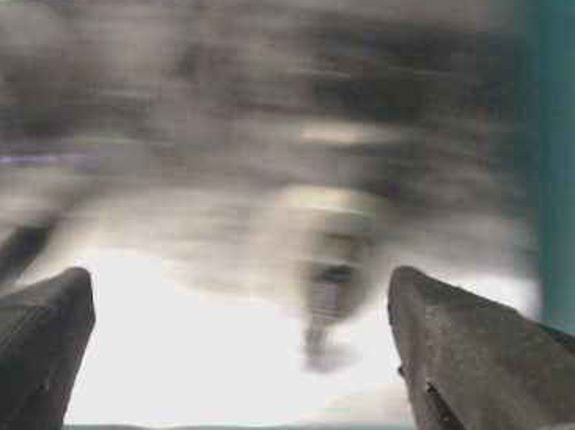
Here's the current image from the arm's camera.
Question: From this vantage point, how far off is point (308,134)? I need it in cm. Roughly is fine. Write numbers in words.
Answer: twenty centimetres

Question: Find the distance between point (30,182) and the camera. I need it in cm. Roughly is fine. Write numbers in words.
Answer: twenty-one centimetres

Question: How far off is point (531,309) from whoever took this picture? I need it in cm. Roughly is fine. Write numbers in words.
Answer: twenty-three centimetres

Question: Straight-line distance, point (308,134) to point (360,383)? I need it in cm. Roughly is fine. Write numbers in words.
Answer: six centimetres

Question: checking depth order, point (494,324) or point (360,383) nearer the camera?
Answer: point (494,324)

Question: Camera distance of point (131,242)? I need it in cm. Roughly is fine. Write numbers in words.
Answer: twenty-one centimetres

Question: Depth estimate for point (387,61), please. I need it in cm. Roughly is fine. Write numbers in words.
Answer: nineteen centimetres

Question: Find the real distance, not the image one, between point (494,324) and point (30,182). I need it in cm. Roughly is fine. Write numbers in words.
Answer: twelve centimetres

